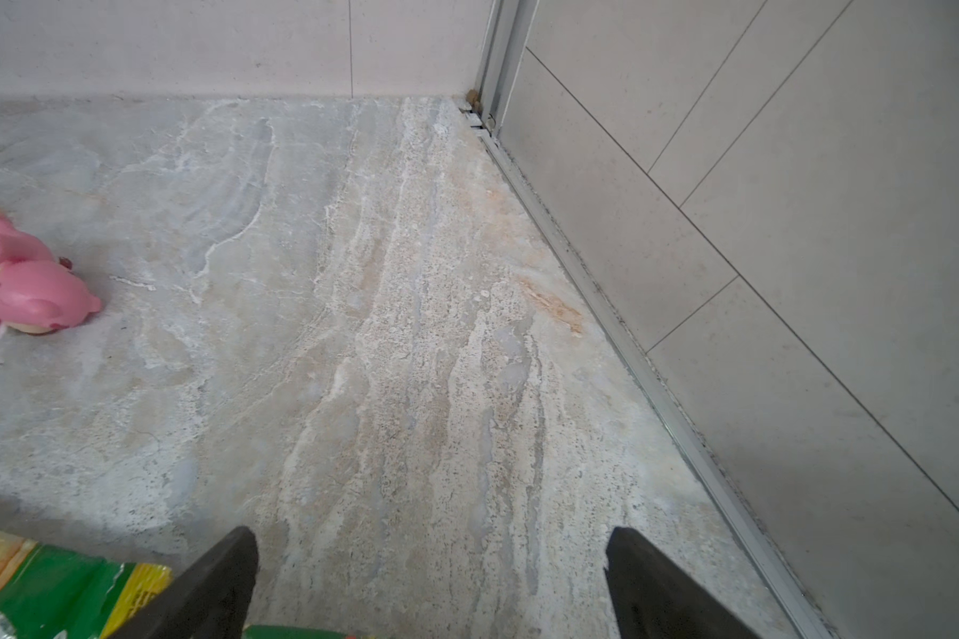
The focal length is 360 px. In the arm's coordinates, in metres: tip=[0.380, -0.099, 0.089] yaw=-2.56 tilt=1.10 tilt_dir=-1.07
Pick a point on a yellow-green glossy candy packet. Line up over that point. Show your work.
Yellow-green glossy candy packet: pixel (47, 581)
Spot straight below the gripper: (409, 572)
Gap right in the picture ≈ -0.130 m
Gap up in the picture ≈ -0.007 m
Picture right, in the arm's axes = (cos(yaw), sin(yaw)) = (cos(-2.56), sin(-2.56)) = (-0.836, -0.549)
Picture up, in the arm's axes = (-sin(yaw), cos(yaw)) = (0.549, -0.836)
Move = gap right · picture right + gap up · picture up = -0.130 · (-0.836, -0.549) + (-0.007) · (0.549, -0.836) = (0.105, 0.077) m
New position = tip + move = (0.380, -0.099) + (0.105, 0.077) = (0.485, -0.022) m
Length of the move = √(0.105² + 0.077²) = 0.130 m
Lined up before moving (within 0.02 m)? 0.130 ≥ 0.02, so no
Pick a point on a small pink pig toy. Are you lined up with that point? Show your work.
Small pink pig toy: pixel (24, 283)
Spot straight below the gripper: (409, 572)
Gap right in the picture ≈ -0.187 m
Gap up in the picture ≈ 0.100 m
Picture right, in the arm's axes = (cos(yaw), sin(yaw)) = (cos(-2.56), sin(-2.56)) = (-0.836, -0.549)
Picture up, in the arm's axes = (-sin(yaw), cos(yaw)) = (0.549, -0.836)
Move = gap right · picture right + gap up · picture up = -0.187 · (-0.836, -0.549) + 0.100 · (0.549, -0.836) = (0.211, 0.019) m
New position = tip + move = (0.380, -0.099) + (0.211, 0.019) = (0.591, -0.080) m
Length of the move = √(0.211² + 0.019²) = 0.212 m
Lined up (within 0.02 m)? 0.212 ≥ 0.02, so no
